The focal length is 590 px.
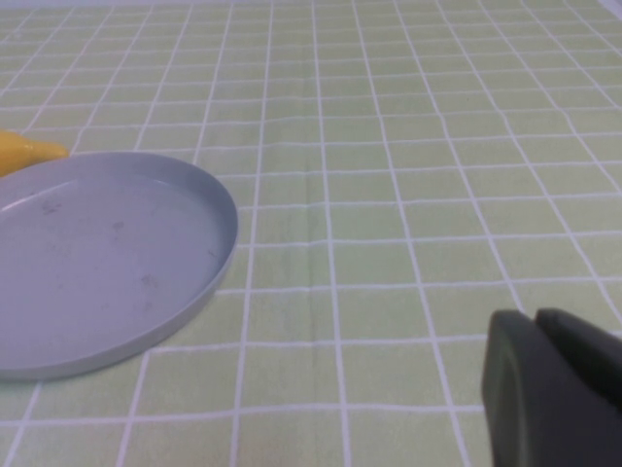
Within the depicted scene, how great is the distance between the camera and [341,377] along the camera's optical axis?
0.295 meters

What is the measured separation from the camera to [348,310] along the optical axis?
0.332 meters

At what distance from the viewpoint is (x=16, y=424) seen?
27.8cm

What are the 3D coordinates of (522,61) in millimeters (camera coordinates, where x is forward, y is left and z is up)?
(612, -219, 190)

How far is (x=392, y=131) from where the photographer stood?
50.1 centimetres

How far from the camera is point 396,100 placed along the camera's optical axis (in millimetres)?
549

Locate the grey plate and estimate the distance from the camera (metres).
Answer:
(87, 263), 0.367 metres

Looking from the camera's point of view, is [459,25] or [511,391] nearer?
[511,391]

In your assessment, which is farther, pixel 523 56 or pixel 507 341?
pixel 523 56

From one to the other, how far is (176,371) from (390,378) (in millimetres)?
108

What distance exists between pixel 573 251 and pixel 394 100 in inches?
9.58

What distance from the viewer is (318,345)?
0.312 m

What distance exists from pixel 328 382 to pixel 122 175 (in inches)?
9.44

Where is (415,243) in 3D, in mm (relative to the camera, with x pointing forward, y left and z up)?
(379, -68, 2)

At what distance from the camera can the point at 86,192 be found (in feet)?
1.402

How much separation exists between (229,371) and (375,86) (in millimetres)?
369

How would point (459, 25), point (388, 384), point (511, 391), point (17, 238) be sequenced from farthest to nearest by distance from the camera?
point (459, 25), point (17, 238), point (388, 384), point (511, 391)

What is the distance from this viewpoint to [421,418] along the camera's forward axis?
0.275 meters
